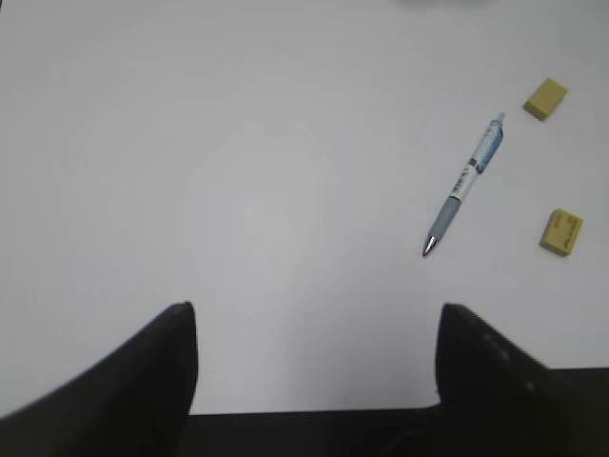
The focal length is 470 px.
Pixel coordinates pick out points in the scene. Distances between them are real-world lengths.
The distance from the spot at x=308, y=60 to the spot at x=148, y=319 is 0.271m.
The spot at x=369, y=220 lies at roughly 0.394m from the camera.
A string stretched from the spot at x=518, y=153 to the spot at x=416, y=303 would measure 0.160m.
